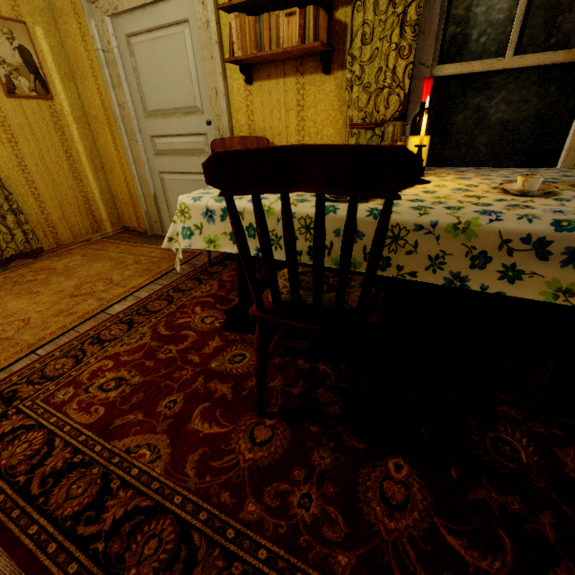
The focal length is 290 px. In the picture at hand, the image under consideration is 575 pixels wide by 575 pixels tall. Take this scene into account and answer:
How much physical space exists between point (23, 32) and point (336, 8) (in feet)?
10.1

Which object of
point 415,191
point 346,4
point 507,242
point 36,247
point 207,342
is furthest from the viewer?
point 36,247

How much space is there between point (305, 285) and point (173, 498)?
2.97 ft

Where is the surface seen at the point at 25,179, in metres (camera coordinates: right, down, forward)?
(-2.75, -1.13, 3.01)

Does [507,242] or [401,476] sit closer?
[507,242]

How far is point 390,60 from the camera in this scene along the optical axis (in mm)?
1820

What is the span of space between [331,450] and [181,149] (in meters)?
3.18

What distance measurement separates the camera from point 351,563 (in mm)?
855

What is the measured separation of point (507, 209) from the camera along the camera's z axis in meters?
0.98

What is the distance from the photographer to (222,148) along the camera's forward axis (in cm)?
262

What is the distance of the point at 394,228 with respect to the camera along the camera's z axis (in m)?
1.05

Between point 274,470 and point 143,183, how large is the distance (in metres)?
3.54

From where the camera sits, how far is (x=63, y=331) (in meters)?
1.95

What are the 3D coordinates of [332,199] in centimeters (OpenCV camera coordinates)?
(20, -39, 125)

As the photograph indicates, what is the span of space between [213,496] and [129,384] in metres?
0.78

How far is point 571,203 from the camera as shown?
40.0 inches

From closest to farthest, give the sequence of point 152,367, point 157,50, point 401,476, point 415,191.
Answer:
point 401,476 → point 415,191 → point 152,367 → point 157,50

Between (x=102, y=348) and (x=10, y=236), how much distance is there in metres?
2.19

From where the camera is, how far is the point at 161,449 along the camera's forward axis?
3.91ft

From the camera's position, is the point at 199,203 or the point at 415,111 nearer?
the point at 199,203

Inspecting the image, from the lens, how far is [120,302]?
2.30 m

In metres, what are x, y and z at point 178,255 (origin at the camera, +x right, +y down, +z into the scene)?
(-0.61, -0.18, 1.60)

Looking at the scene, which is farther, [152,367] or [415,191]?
[152,367]
